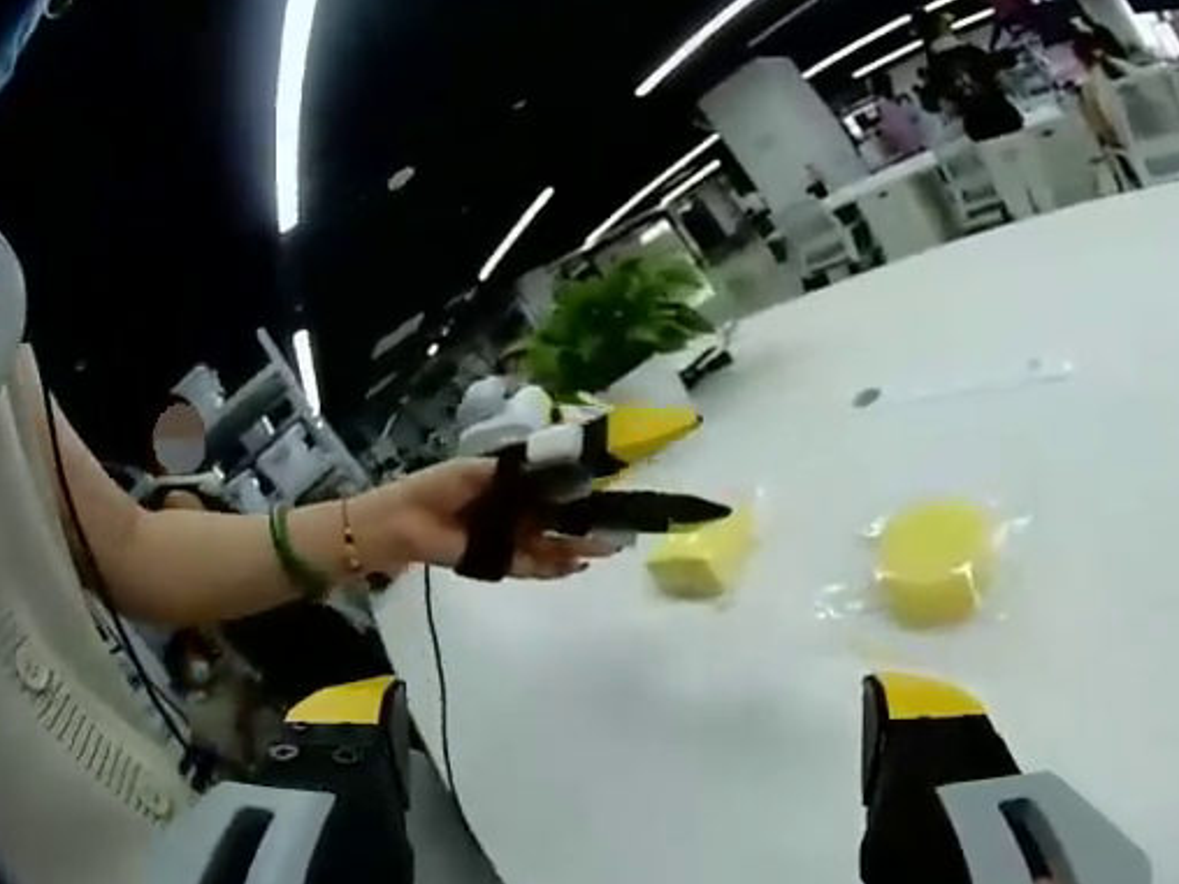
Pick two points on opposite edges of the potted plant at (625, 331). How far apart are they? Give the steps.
Actual span: about 30.8 cm
Opposite edges: (539, 331), (711, 331)
Apparent span = 711 - 539 = 172 px
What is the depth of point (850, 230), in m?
2.713
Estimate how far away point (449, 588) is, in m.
0.944
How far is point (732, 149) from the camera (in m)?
4.728
